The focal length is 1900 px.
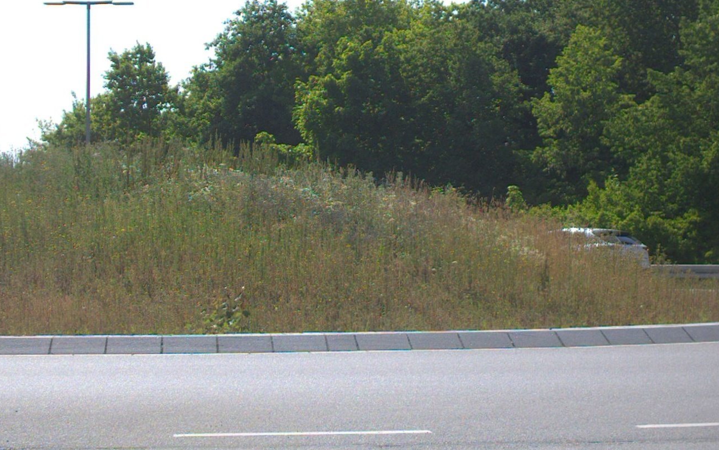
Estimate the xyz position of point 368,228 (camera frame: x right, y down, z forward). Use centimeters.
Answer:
(11, 5, 2529)

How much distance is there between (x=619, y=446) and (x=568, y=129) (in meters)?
56.9

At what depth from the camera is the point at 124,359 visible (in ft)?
56.2

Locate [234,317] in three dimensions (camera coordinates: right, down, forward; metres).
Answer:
(-1.34, 0.99, 20.45)

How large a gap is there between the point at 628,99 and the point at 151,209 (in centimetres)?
4588

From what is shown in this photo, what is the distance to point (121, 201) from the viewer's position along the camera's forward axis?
89.6 ft

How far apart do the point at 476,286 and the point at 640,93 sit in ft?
146

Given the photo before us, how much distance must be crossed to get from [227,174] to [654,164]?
31241 mm

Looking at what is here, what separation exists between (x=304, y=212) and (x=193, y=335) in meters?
7.77

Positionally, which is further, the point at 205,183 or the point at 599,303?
the point at 205,183

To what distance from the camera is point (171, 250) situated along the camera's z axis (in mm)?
25070

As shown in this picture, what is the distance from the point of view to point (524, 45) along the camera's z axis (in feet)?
241

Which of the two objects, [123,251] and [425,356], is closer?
[425,356]

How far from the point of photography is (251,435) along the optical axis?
11.6 metres

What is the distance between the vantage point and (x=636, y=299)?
2562 cm

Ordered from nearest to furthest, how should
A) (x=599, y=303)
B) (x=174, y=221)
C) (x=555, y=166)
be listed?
(x=599, y=303) < (x=174, y=221) < (x=555, y=166)

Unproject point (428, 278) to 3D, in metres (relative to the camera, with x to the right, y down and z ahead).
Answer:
(0.88, 0.68, 24.55)

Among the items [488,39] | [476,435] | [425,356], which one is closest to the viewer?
[476,435]

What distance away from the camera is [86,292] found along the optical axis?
23213mm

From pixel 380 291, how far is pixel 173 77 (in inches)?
2182

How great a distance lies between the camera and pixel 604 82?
67.5 m

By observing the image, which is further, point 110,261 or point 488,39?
point 488,39

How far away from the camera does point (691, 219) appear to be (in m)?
52.8
